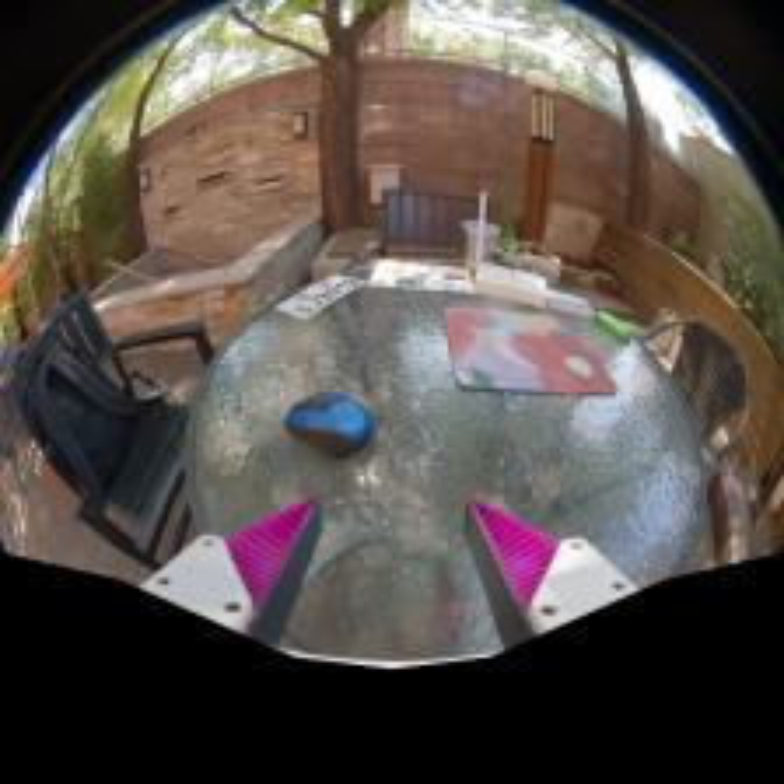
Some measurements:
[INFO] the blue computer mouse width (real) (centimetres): 5.4
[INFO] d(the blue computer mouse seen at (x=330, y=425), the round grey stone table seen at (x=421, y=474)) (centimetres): 9.6
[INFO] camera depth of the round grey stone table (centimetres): 27.4
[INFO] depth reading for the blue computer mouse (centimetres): 28.2
